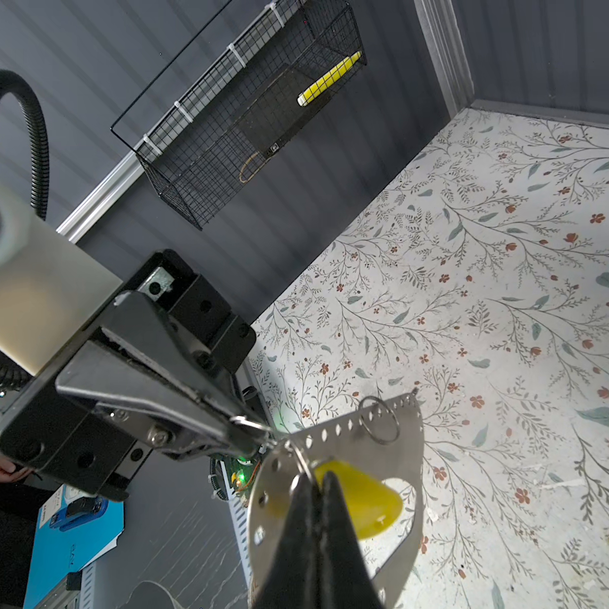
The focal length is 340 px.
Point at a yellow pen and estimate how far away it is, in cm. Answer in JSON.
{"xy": [338, 70], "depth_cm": 51.5}
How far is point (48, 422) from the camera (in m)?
0.131
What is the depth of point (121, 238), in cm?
65.3
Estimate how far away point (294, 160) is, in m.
0.720
